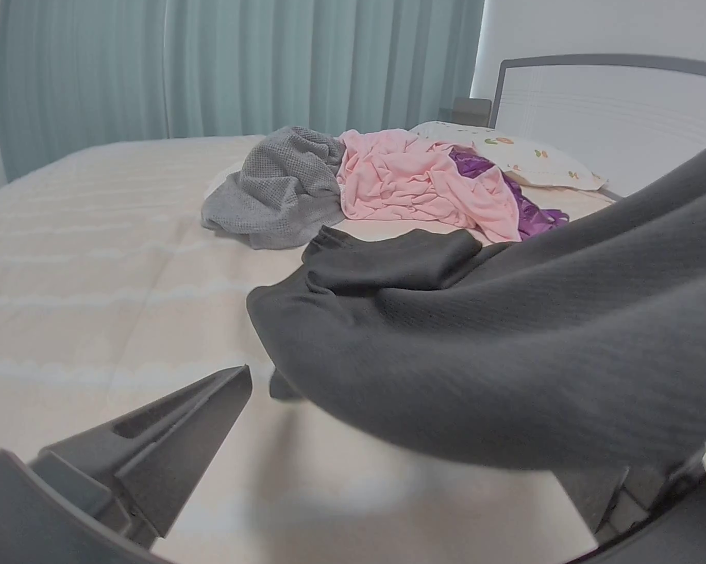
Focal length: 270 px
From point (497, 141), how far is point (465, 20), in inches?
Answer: Approximately 45.3 inches
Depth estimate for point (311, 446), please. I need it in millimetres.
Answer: Approximately 120 millimetres
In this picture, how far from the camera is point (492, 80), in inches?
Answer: Approximately 39.5 inches
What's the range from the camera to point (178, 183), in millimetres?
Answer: Approximately 412 millimetres
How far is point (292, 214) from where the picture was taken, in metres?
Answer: Approximately 0.258 metres
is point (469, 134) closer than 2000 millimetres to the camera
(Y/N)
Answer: Y
